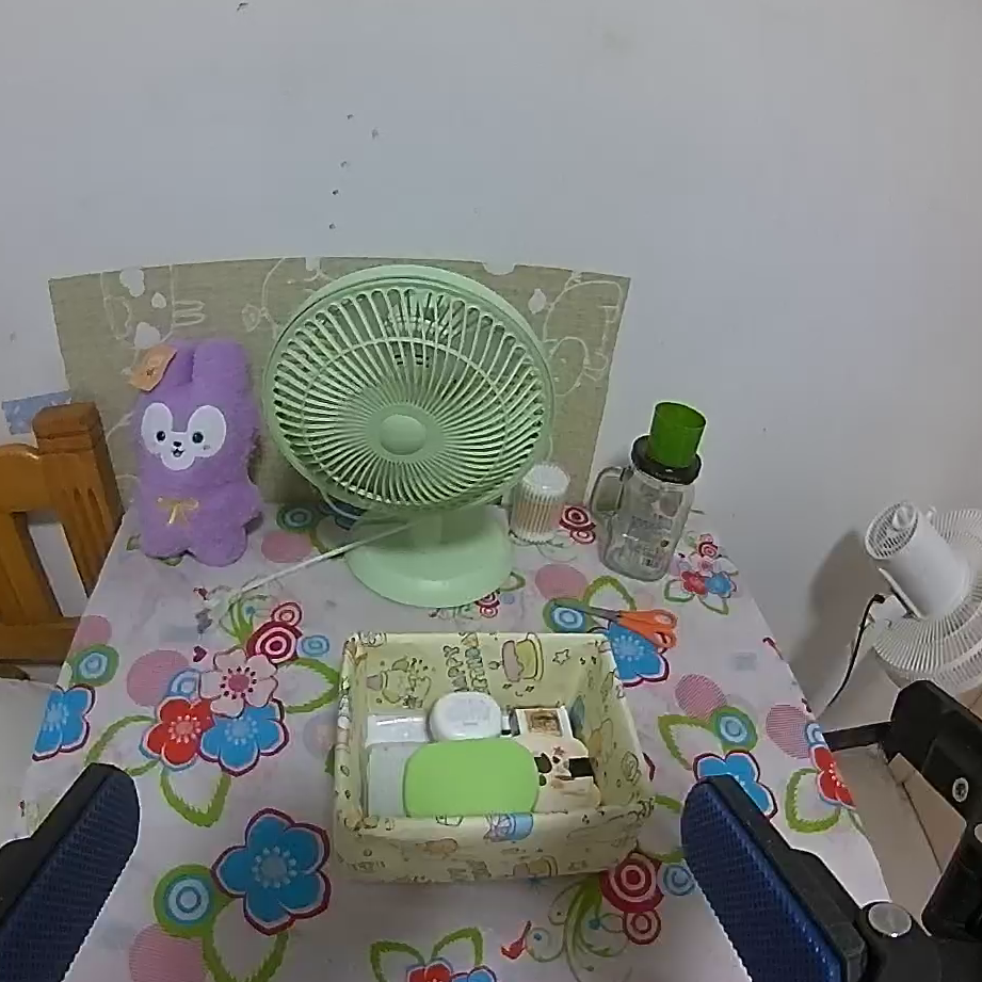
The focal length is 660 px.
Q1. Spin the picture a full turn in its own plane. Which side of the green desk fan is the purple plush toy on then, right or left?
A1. left

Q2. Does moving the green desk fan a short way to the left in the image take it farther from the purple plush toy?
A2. no

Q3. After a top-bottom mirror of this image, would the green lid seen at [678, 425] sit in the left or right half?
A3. right

